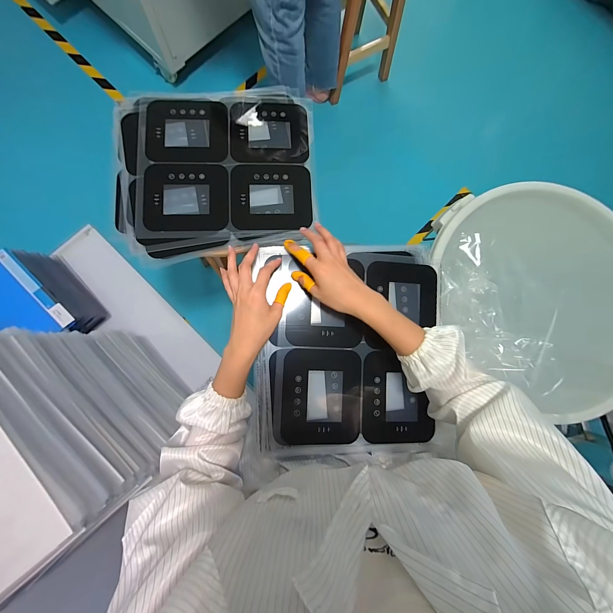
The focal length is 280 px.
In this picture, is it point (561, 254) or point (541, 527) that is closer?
point (541, 527)

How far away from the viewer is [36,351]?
0.592 m

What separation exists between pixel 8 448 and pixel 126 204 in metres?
0.406

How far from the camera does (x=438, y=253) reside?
585mm

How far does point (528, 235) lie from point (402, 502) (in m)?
0.804

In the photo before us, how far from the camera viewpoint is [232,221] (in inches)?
19.84

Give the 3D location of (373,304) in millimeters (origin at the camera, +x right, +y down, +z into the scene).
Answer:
(96, -3, 401)

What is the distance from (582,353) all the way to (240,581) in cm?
81.2

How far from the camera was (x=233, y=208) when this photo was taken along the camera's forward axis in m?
0.506

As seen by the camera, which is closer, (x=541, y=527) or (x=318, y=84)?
(x=541, y=527)

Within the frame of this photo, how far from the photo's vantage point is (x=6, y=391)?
1.478 ft

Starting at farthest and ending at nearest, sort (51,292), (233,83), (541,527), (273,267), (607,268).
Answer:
(233,83) > (51,292) > (607,268) > (273,267) > (541,527)

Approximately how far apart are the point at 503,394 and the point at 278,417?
1.008 ft

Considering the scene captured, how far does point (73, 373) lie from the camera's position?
2.068 ft

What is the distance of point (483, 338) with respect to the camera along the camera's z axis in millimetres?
679

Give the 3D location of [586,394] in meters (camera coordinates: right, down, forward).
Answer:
(0.575, 0.181, 0.575)

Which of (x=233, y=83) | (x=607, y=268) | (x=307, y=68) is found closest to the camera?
(x=607, y=268)

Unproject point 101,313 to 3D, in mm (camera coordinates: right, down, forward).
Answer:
(-788, 27, 1076)

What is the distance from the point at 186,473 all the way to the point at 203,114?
0.599 m

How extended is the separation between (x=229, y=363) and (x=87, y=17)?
1820mm

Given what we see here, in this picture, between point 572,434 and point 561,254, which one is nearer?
point 561,254

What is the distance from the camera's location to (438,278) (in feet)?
1.609

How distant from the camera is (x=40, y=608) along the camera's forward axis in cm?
55.0
